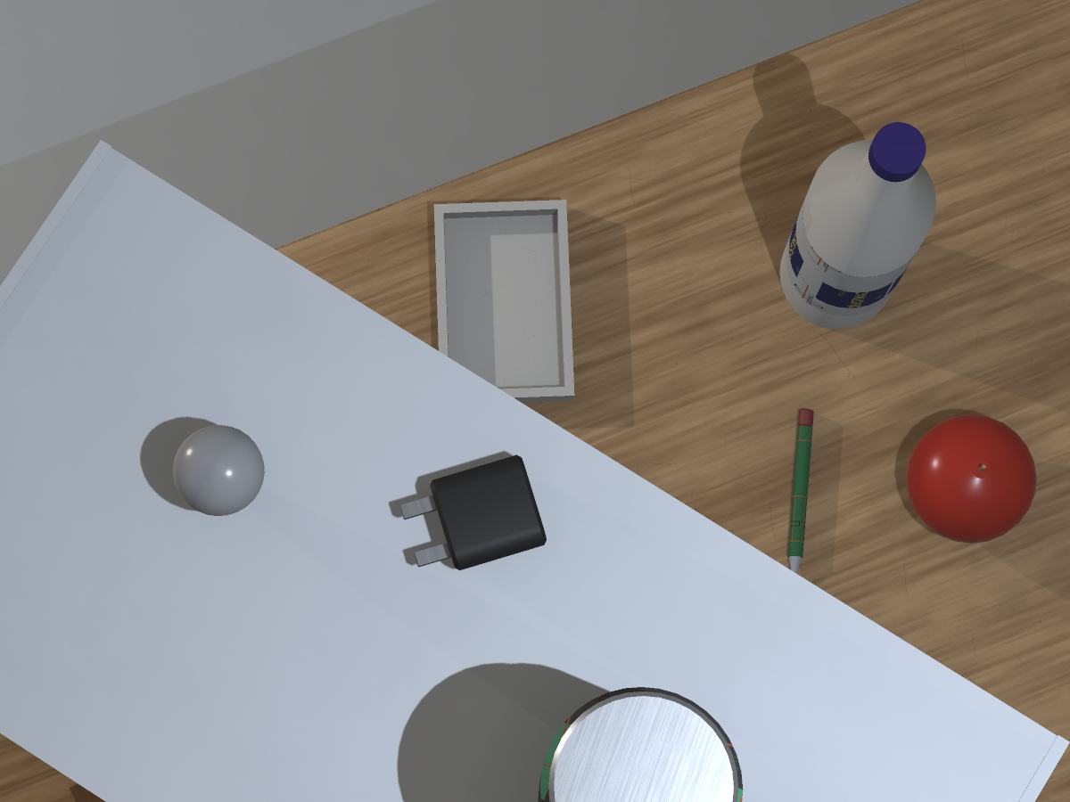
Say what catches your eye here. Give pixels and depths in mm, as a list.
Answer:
- pen [800, 488]: 1782 mm
- tray [506, 295]: 1812 mm

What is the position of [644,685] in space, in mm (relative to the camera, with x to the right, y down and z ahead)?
(48, 125, 1203)

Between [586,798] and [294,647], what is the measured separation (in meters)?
0.193

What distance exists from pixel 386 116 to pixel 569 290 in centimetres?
100.7

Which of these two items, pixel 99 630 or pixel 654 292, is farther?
pixel 654 292

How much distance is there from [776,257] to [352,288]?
0.925 feet

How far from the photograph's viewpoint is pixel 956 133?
1.838 m

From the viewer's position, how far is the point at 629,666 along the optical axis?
1205mm

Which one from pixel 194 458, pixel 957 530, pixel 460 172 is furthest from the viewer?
pixel 460 172

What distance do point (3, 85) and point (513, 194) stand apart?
1.092 meters

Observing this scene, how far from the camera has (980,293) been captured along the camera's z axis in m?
1.817

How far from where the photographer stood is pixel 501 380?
5.908ft

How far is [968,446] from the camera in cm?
172.3

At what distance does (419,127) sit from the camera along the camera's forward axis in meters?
2.764

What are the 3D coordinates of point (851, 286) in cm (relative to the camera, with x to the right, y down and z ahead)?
(19.5, -7.1, 169.2)

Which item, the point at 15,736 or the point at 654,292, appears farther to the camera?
the point at 654,292

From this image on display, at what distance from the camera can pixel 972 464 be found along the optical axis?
1719 mm

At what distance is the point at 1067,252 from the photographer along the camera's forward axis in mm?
1823
